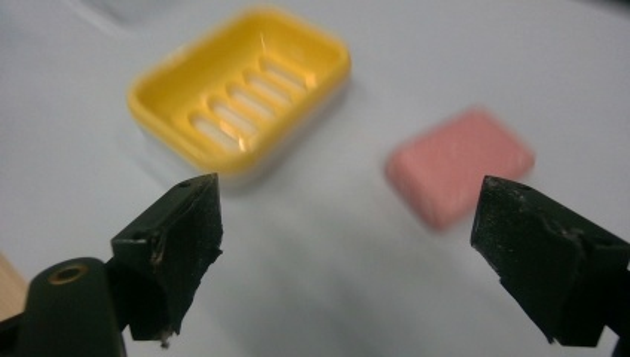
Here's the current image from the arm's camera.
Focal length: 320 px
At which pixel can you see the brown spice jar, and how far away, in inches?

I can't find the brown spice jar in this picture.

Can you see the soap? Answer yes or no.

Yes

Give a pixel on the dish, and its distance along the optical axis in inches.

(242,89), 9 inches

